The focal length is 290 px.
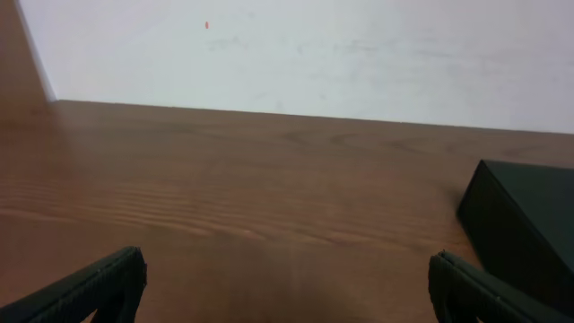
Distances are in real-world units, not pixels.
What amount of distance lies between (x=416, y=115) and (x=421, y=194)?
0.259m

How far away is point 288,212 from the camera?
14.44 inches

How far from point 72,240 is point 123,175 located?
0.409 feet

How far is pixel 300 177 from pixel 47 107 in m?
0.573

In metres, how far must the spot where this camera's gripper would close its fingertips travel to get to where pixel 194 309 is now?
0.205

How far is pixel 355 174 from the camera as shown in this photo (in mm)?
443

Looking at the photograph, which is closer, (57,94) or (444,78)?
(444,78)

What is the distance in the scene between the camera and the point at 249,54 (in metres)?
0.569

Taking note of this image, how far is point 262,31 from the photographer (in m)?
0.545

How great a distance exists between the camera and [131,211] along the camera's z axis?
35.7 cm

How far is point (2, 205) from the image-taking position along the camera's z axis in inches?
14.05

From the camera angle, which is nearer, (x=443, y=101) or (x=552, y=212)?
(x=552, y=212)

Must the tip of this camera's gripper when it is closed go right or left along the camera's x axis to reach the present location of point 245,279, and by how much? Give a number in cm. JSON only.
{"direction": "left", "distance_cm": 4.1}

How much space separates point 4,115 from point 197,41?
38.2 cm

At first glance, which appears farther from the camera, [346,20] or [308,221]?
[346,20]

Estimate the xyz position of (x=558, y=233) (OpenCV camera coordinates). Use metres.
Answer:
(0.223, 0.059, 0.239)

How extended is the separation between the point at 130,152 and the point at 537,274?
0.529m

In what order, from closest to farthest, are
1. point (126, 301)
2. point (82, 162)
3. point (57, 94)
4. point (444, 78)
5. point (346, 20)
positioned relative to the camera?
point (126, 301)
point (82, 162)
point (346, 20)
point (444, 78)
point (57, 94)

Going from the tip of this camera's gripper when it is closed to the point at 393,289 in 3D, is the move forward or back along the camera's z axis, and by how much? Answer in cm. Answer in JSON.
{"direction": "forward", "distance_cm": 18.5}

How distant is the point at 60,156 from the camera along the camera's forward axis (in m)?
0.454

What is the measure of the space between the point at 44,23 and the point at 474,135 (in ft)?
2.881

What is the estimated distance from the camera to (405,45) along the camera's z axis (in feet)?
1.765

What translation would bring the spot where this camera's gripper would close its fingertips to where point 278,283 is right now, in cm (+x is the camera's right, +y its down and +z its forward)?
(-0.9, 8.4, 18.6)

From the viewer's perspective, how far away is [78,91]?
0.637 m

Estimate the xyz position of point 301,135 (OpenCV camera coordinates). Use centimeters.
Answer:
(2.4, -4.8, 54.4)

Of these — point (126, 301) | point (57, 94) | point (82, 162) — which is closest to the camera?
point (126, 301)

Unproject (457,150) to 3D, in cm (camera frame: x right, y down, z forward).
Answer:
(30.5, -2.1, 52.3)
